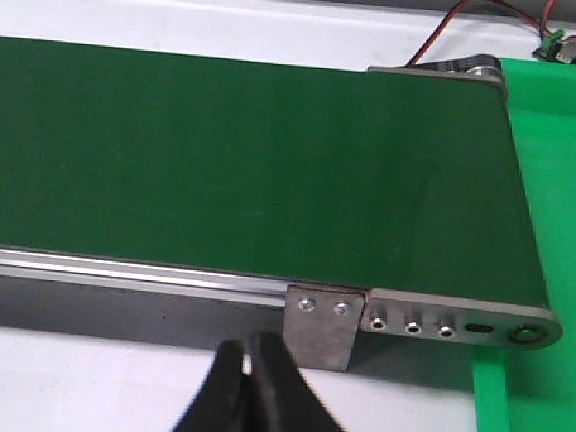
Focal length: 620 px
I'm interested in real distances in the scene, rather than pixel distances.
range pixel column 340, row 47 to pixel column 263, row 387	43 cm
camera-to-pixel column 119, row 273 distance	27 cm
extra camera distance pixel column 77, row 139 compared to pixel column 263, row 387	22 cm
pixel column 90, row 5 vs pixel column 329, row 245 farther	Pixel column 90, row 5
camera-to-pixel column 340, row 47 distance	49 cm
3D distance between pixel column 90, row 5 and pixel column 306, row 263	35 cm
